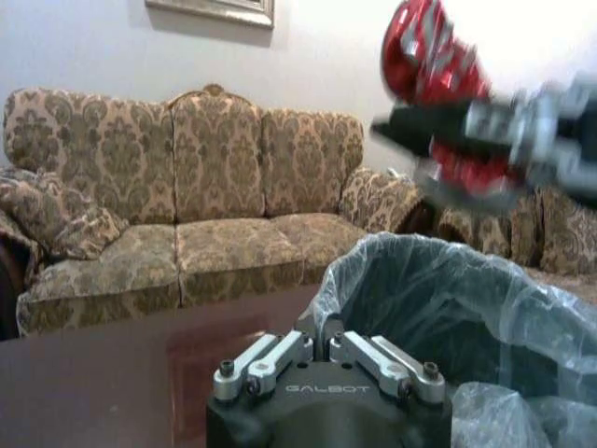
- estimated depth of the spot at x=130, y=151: 1.65 meters
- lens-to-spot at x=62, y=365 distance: 0.68 meters
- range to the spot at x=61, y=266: 1.18 meters
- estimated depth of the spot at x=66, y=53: 1.73 meters
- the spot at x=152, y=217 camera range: 1.70 meters
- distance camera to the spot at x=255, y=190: 1.94 meters
